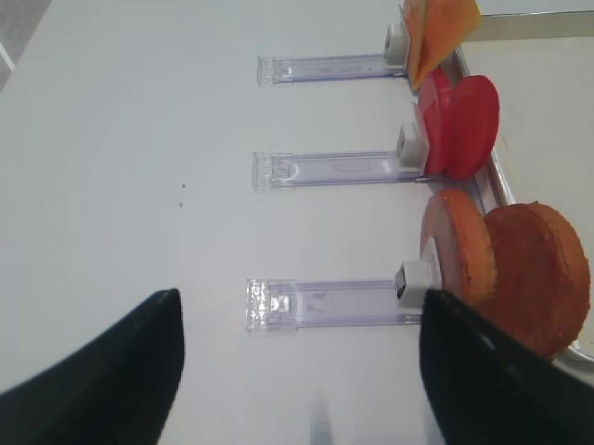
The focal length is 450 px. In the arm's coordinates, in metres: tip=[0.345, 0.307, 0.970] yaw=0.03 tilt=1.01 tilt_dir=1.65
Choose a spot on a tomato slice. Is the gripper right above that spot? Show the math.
Tomato slice: pixel (475, 97)
Spot straight below the gripper: (327, 437)
Error right in the image ≈ 0.121 m
Error up in the image ≈ 0.207 m
Image right, in the arm's axes = (cos(yaw), sin(yaw)) = (cos(0.03), sin(0.03)) = (1.000, 0.030)
Image up, in the arm's axes = (-sin(yaw), cos(yaw)) = (-0.030, 1.000)
Move = error right * image right + error up * image up = 0.121 * (1.000, 0.030) + 0.207 * (-0.030, 1.000) = (0.115, 0.211) m
Goal = tip + move = (0.345, 0.307) + (0.115, 0.211) = (0.460, 0.518) m
Distance to move = sqrt(0.115^2 + 0.211^2) = 0.240 m
Lined up (within 0.02 m)? 0.240 >= 0.02, so no
